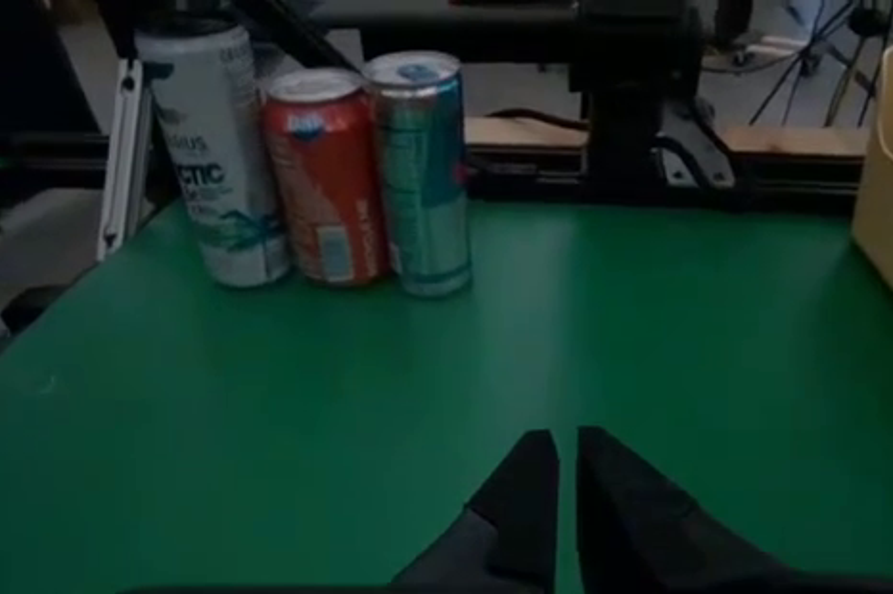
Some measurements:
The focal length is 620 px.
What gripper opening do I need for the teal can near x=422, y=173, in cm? Around 4.5 centimetres, I'd say.
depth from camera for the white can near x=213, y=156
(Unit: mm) Estimated at 343 millimetres.
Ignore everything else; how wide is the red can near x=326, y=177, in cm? I'd put it at 5.7 centimetres.
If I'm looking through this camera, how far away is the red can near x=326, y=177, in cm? Somewhere near 35.4 centimetres.
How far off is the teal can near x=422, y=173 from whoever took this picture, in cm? It's 34.1 centimetres away.
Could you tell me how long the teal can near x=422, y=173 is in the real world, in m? It measures roughly 0.140 metres.
